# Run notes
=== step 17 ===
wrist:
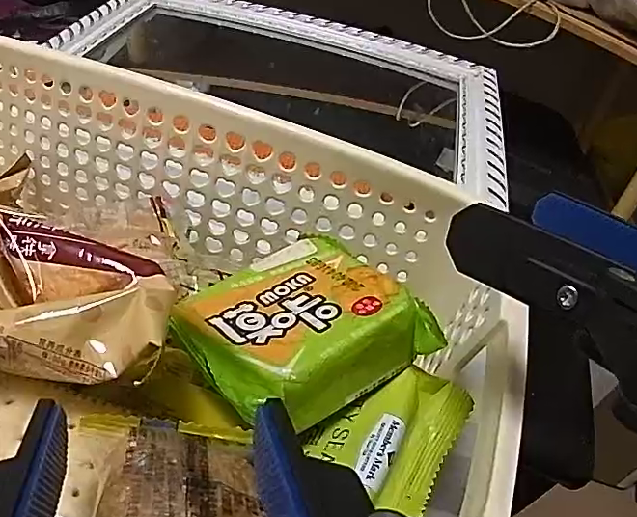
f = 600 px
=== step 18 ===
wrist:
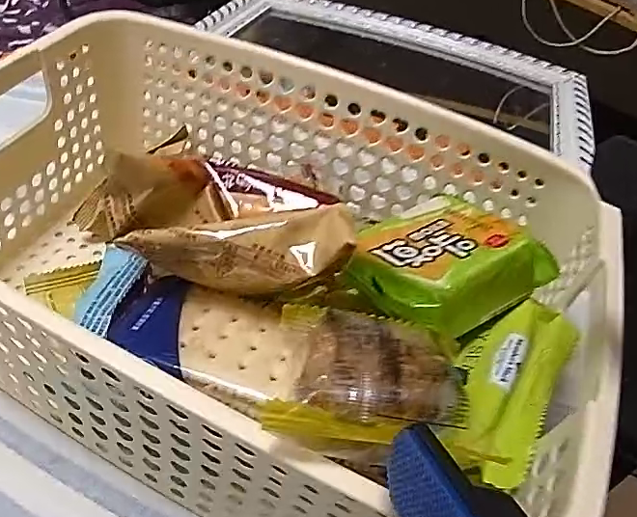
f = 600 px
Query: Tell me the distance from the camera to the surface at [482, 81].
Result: 23.4 inches
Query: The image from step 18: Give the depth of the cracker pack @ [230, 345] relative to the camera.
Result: 7.1 inches
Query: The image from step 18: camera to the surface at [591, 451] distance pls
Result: 6.0 inches
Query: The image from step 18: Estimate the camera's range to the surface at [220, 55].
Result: 11.6 inches
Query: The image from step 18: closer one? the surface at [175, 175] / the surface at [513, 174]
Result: the surface at [175, 175]
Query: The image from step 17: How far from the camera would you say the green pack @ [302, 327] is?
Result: 6.8 inches
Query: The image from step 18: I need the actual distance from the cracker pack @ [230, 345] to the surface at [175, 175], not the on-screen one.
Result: 2.2 inches
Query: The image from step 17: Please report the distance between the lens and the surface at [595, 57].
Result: 34.7 inches
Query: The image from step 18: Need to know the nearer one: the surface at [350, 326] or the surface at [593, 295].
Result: the surface at [350, 326]
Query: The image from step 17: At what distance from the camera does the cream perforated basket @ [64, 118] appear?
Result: 9.8 inches
